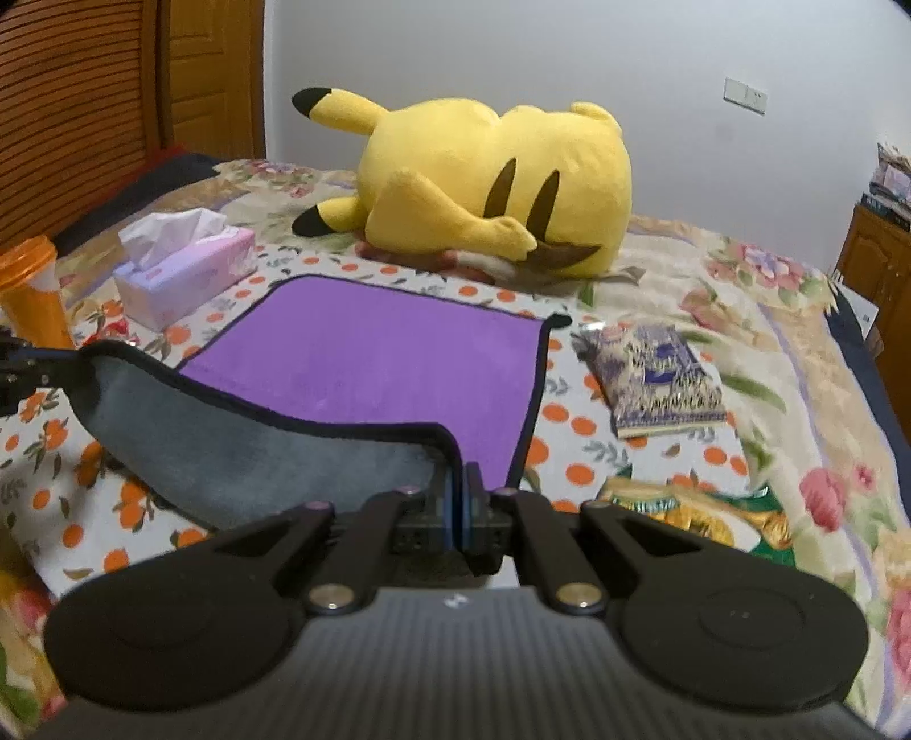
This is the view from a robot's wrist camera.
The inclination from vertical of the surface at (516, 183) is 19 degrees.
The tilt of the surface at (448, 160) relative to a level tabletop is 60 degrees.
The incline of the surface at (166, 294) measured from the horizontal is 88 degrees.
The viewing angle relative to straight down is 53 degrees.
